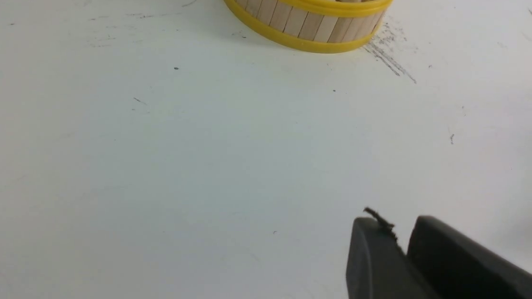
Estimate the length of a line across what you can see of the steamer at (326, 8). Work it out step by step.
True span: about 19.1 cm
Edges: (228, 8), (387, 8)
Span in the image = 387 - 228 = 159 px
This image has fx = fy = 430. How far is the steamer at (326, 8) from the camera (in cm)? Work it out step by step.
Depth = focal length * true span / span in the image = 430 * 19.1 / 159 = 51.7 cm
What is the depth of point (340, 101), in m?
0.475
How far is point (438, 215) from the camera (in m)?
0.401
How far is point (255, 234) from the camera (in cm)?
34.6
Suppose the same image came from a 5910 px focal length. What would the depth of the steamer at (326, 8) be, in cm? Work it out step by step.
Depth = focal length * true span / span in the image = 5910 * 19.1 / 159 = 709.9 cm
